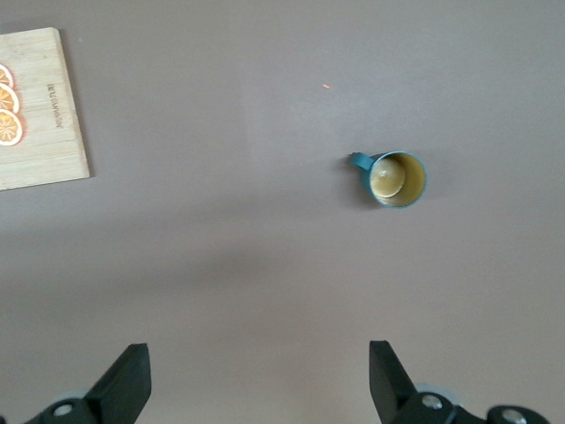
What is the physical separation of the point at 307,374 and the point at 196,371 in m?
0.204

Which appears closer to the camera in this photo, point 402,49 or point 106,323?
point 402,49

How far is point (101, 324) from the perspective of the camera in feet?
2.210

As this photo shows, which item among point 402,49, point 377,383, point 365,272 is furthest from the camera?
point 365,272

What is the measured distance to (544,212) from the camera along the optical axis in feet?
2.028

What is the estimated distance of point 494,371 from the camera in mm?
666

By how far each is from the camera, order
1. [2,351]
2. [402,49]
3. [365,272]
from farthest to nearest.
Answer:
[2,351], [365,272], [402,49]

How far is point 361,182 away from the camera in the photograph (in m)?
0.620

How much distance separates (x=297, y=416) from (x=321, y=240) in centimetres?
34.2

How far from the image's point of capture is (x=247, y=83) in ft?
1.965

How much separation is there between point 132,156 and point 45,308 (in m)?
0.326

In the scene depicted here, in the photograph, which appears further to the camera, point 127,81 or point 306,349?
point 306,349

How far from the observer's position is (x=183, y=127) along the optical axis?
0.613 metres

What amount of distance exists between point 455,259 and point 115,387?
625 millimetres

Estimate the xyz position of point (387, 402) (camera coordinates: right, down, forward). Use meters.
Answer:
(0.035, 0.064, 0.123)

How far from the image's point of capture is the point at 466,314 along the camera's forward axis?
651 millimetres

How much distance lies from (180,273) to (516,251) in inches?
22.88

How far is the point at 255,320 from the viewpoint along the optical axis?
66.4 centimetres

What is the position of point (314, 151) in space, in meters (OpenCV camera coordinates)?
(0.052, -0.099, 0.614)

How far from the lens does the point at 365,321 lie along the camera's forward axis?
658 millimetres

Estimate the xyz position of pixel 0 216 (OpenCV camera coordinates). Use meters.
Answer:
(-0.491, 0.008, 0.645)

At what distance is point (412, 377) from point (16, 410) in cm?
75.1

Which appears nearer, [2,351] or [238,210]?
[238,210]
